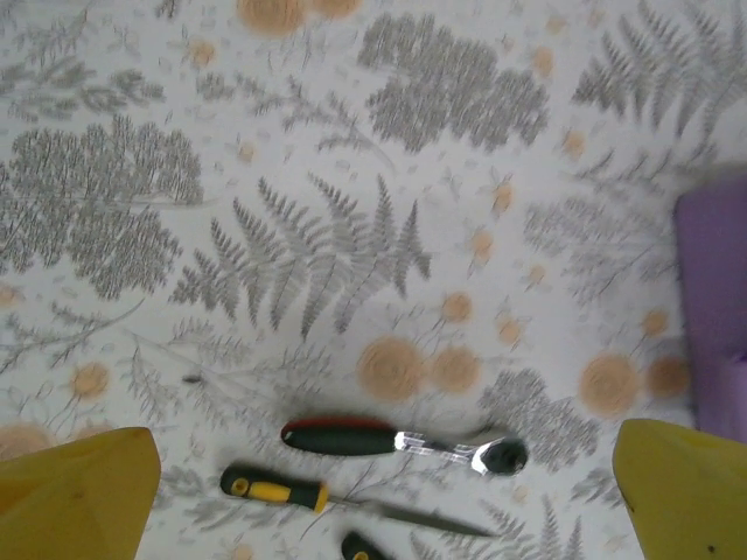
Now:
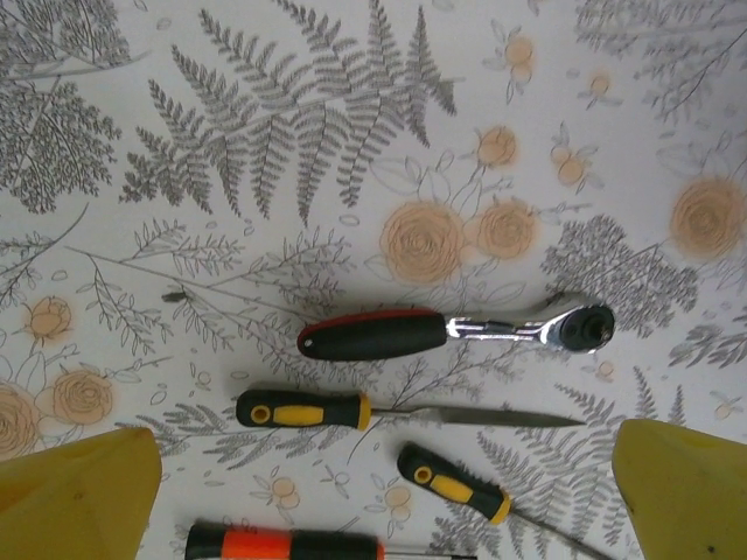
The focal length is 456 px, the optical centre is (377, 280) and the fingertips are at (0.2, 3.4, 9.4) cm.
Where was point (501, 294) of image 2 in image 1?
[445, 418]
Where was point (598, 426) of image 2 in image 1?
[510, 541]
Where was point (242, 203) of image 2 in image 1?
[260, 316]
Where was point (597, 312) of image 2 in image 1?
[513, 446]
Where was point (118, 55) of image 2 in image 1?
[194, 197]
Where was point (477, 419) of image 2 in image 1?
[412, 519]
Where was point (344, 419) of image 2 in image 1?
[305, 501]
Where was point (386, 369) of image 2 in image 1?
[346, 464]
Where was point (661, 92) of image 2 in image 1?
[581, 287]
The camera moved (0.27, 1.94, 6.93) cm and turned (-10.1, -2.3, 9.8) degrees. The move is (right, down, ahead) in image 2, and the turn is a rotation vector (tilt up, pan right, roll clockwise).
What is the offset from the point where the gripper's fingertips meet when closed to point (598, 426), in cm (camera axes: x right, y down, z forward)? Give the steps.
Same point in image 1: (510, 541)
Lens distortion: small
With the camera's turn undone = (510, 541) rotated by (10.1, 2.3, -9.8) degrees = (553, 421)
Shift in x = 553 - 598 = -45 px
Pixels from centre = 553 - 377 = 176 px
Depth = (focal length * move right - pixels from centre * move ahead) / shift = (456 * 0.27 - 176 * 6.93) / (-45) = (123.12 - 1219.68) / (-45) = -1096.56 / (-45) = 24.4 cm
Right of the camera = (x - centre x) * depth / focal length = (598 - 377) * 24.4 / 456 = 11.8 cm
Down from the camera = (y - centre y) * depth / focal length = (426 - 280) * 24.4 / 456 = 7.8 cm
From the fingertips = (right, down, depth) - fingertips = (11.8, 7.8, 24.4) - (0.2, 3.4, 9.4) = (11.6, 4.4, 15.0) cm
Between the fingers? no
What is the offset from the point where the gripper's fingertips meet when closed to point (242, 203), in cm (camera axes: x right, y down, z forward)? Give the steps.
Same point in image 1: (260, 316)
Lens distortion: small
With the camera's turn undone = (260, 316) rotated by (10.1, 2.3, -9.8) degrees = (280, 253)
Shift in y = 253 - 203 = 50 px
Pixels from centre = 253 - 280 = -27 px
Depth = (focal length * move down - pixels from centre * move ahead) / shift = (456 * 1.94 - (-27) * 6.93) / 50 = (884.64 - (-187.11)) / 50 = 1071.75 / 50 = 21.4 cm
Right of the camera = (x - centre x) * depth / focal length = (242 - 377) * 21.4 / 456 = -6.3 cm
Down from the camera = (y - centre y) * depth / focal length = (203 - 280) * 21.4 / 456 = -3.6 cm
From the fingertips = (right, down, depth) - fingertips = (-6.3, -3.6, 21.4) - (0.2, 3.4, 9.4) = (-6.5, -7.0, 12.0) cm
Between the fingers? no
